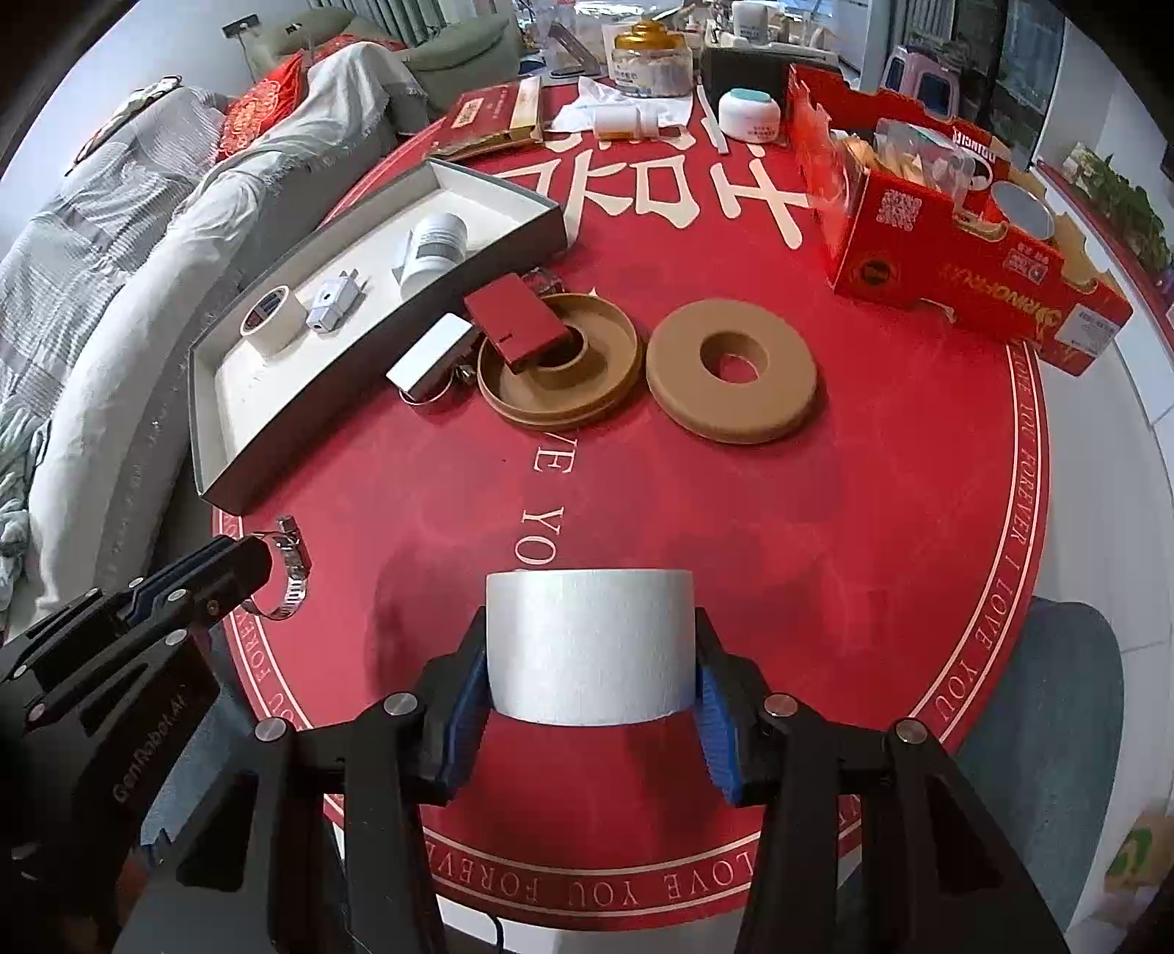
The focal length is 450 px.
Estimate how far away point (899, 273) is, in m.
0.195
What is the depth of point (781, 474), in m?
0.191
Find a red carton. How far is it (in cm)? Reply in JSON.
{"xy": [899, 243], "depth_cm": 17.7}
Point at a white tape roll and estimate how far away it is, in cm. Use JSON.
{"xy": [585, 647], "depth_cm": 7.9}
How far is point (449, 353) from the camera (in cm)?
21.5
